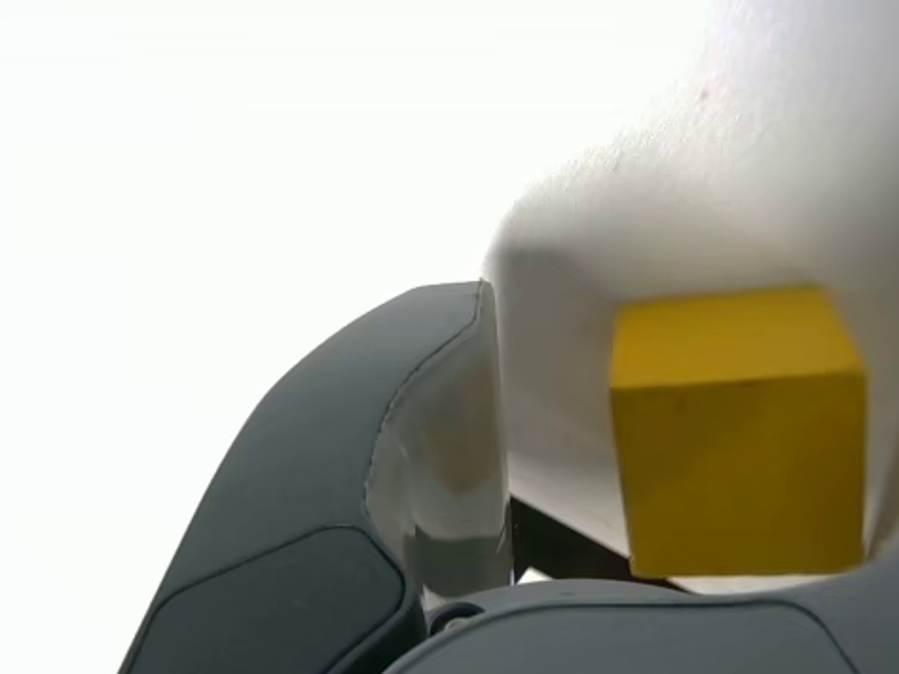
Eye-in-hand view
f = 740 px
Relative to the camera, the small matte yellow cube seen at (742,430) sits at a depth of 121 mm.
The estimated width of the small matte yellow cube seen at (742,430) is 39 mm.
